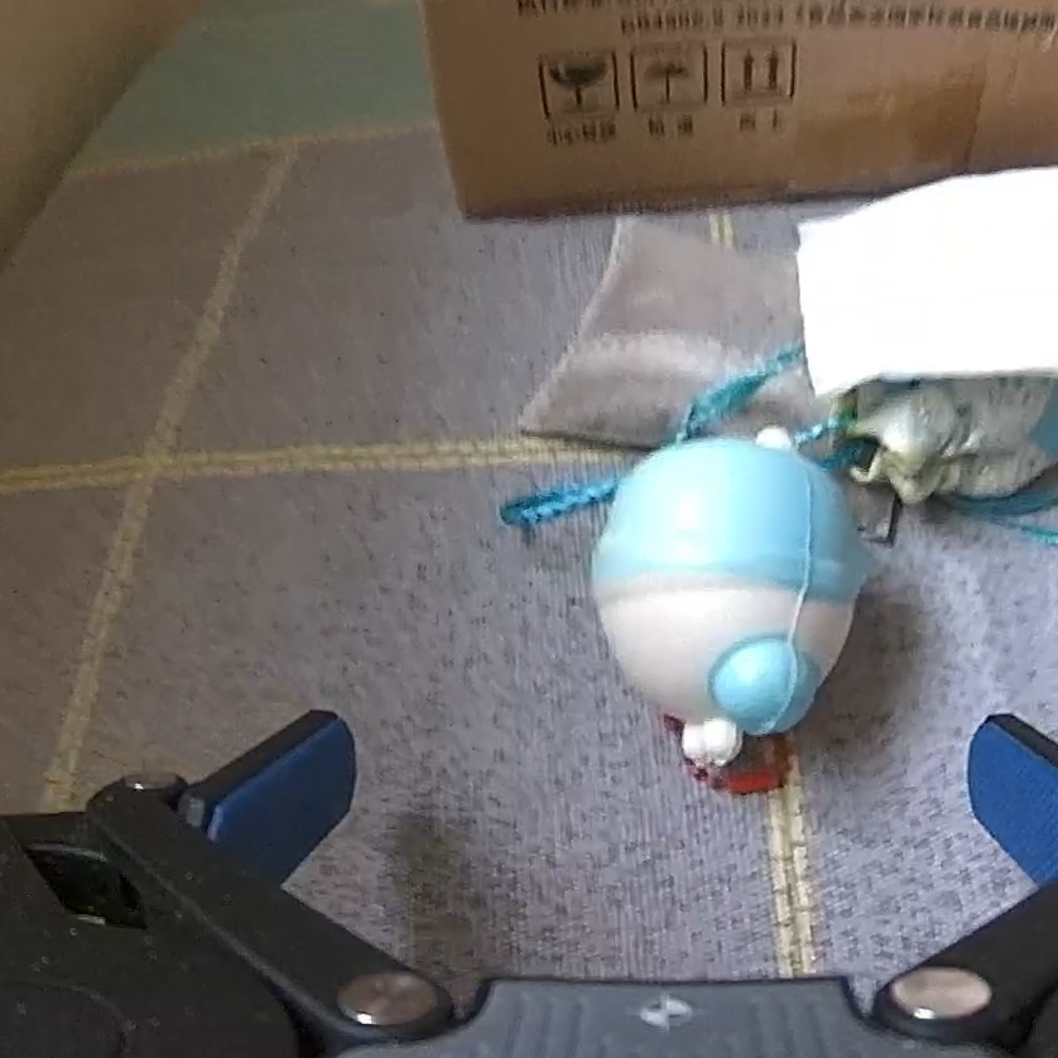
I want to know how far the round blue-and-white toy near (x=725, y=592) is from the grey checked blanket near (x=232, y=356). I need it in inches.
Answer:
Approx. 6.6 in
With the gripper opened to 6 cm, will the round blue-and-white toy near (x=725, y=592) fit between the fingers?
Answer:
Yes
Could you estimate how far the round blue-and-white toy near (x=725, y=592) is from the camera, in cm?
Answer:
Approx. 14.4 cm
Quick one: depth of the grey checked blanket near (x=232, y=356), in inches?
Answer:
Approx. 9.4 in
